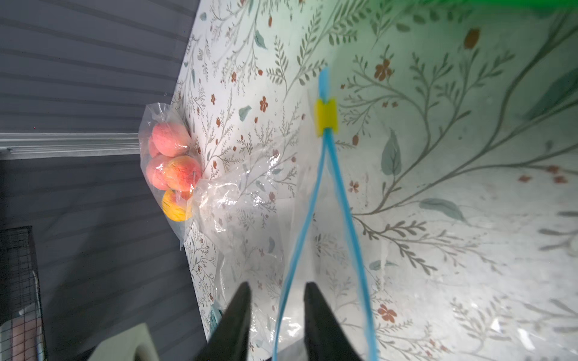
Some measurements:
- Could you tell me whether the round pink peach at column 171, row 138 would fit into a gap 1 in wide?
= no
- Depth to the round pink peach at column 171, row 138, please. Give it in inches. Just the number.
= 15.7
